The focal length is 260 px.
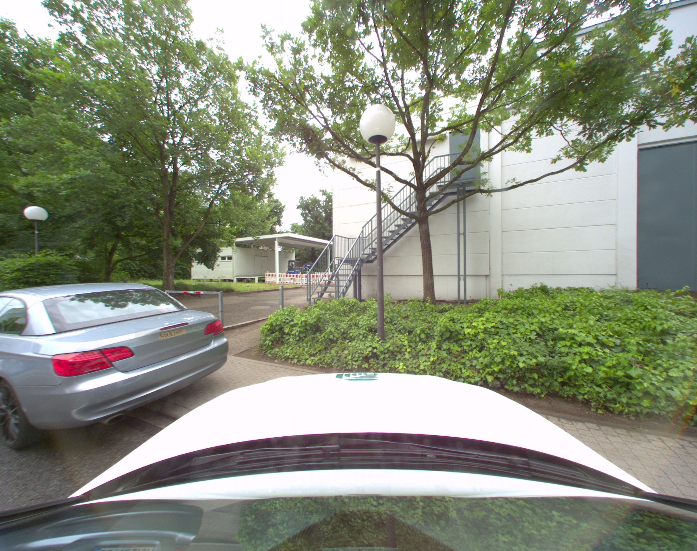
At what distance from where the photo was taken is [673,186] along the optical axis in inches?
291

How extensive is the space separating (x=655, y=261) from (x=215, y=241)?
18760 millimetres

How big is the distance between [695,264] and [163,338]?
12.4 meters

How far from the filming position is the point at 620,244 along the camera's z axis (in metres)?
7.83

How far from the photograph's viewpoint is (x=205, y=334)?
315 cm

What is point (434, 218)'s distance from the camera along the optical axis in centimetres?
999

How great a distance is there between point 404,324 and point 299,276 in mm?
21004

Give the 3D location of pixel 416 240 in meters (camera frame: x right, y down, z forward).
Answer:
(2.47, -1.30, 10.28)

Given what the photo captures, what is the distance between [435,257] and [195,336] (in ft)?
28.5

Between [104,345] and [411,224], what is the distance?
939 centimetres

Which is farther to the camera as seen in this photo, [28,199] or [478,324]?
[28,199]

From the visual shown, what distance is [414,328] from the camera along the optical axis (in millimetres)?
4601

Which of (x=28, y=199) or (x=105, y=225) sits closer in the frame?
(x=105, y=225)

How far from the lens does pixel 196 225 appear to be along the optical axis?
1401 centimetres

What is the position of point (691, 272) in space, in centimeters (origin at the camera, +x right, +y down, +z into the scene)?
(944, -4, 728)

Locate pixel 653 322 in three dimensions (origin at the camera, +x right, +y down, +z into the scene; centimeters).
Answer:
(350, 56, 303)

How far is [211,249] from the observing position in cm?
1577

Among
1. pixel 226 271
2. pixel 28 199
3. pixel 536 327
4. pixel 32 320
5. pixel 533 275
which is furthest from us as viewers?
pixel 226 271

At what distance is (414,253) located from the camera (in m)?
10.3

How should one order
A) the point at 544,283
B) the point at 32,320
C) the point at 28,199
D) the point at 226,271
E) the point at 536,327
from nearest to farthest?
the point at 32,320 → the point at 536,327 → the point at 544,283 → the point at 28,199 → the point at 226,271

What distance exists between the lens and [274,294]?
15856mm

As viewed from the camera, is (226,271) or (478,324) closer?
(478,324)

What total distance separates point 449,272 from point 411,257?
5.10ft
